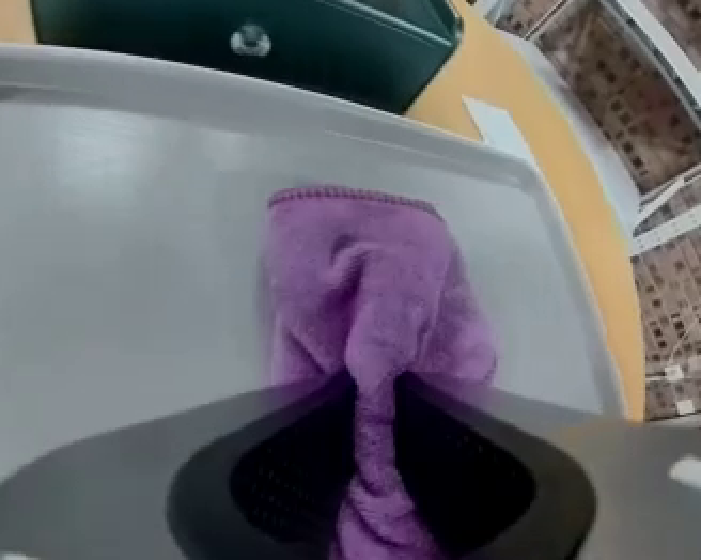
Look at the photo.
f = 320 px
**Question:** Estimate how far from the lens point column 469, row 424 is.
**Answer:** ~0.073 m

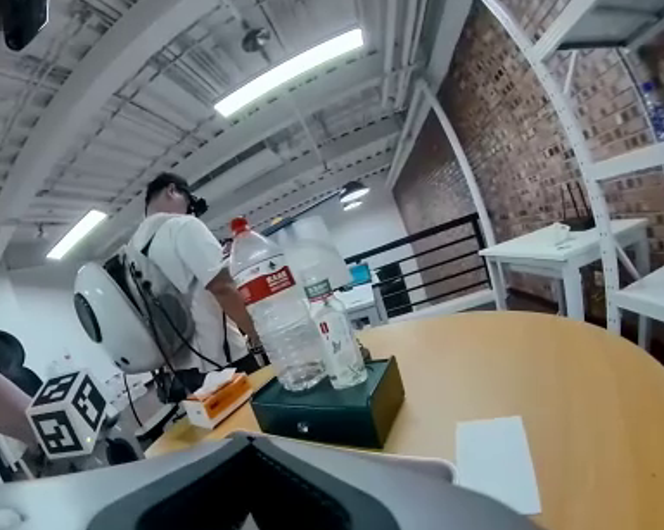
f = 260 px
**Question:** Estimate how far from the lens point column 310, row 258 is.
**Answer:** ~0.558 m

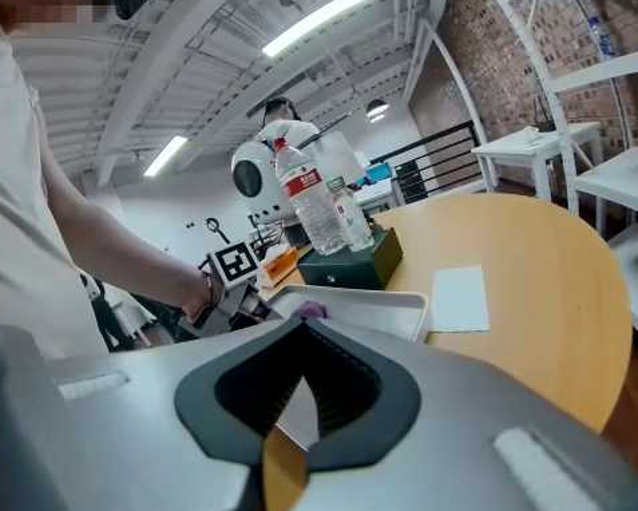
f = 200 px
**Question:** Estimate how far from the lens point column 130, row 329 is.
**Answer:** ~2.406 m

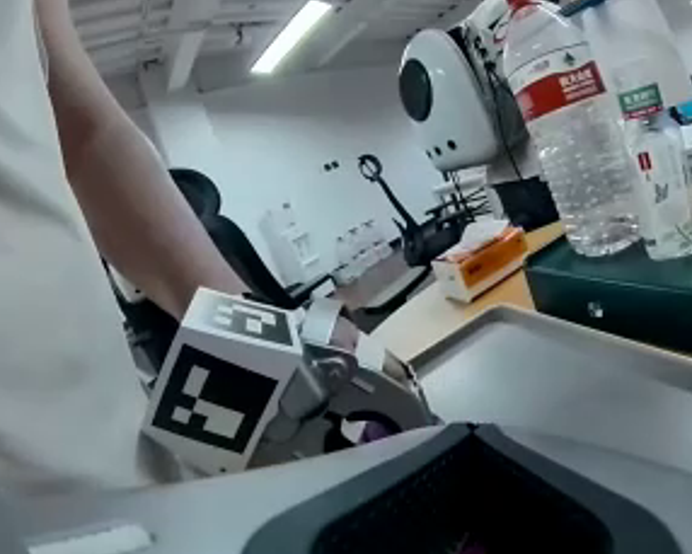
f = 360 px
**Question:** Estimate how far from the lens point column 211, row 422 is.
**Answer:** ~0.189 m

